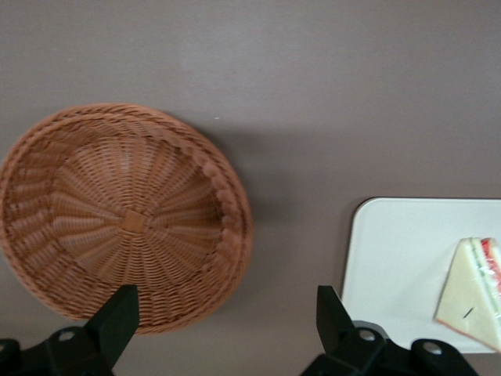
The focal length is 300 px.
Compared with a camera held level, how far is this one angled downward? Approx. 73°
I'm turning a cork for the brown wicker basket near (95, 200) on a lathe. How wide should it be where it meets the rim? Approx. 11 inches
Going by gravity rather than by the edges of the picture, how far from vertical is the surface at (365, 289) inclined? Approx. 90°
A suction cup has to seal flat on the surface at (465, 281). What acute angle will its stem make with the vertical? Approx. 86°
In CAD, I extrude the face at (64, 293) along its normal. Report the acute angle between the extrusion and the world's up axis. Approx. 59°
